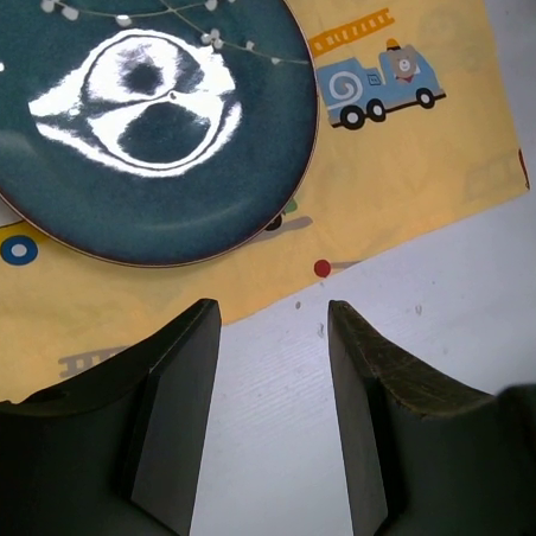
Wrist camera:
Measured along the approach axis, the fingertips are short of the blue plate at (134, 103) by 0.18 m.
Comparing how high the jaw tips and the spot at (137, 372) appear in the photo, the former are higher.
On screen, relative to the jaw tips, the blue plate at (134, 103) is higher.
